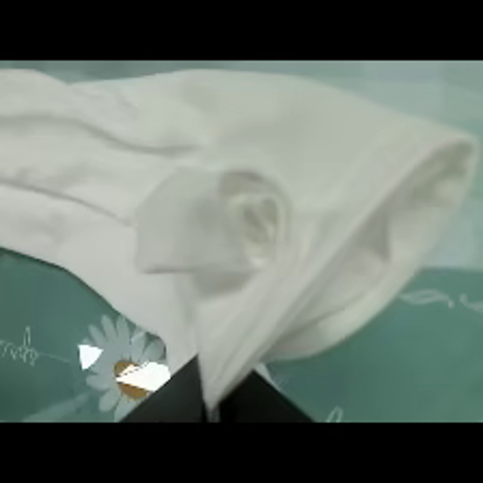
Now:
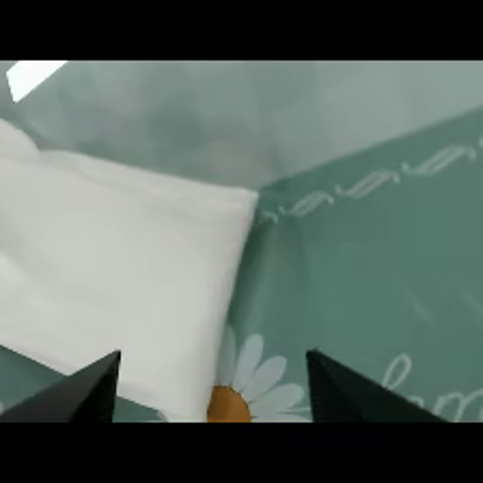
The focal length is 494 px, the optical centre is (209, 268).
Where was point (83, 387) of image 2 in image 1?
on the gripper
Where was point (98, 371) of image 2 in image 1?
on the gripper
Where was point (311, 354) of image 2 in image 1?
on the gripper
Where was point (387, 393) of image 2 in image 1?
on the gripper
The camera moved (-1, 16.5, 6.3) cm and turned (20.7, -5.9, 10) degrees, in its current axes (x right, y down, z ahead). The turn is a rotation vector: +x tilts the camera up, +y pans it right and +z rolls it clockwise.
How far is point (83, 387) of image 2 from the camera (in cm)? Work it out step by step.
Match in image 1: it moves with the camera, so can't triangulate
Depth ≈ 15.6 cm
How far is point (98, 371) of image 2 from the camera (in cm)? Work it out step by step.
Match in image 1: it moves with the camera, so can't triangulate
Depth ≈ 16.9 cm
